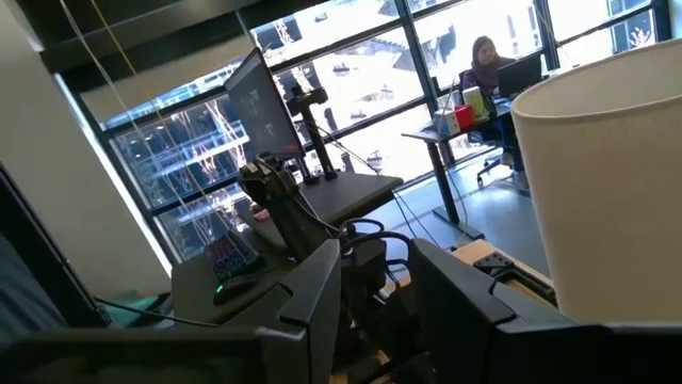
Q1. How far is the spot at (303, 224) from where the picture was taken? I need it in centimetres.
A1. Looks like 54.1 cm.

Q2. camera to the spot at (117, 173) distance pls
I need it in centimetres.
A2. It's 324.1 cm away.

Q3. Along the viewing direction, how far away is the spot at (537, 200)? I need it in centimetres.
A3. Roughly 28.8 cm.

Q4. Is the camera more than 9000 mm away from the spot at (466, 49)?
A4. Nope

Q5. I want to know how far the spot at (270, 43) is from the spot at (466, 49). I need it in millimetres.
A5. My estimate is 2038 mm.

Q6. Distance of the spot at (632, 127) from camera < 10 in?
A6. Yep

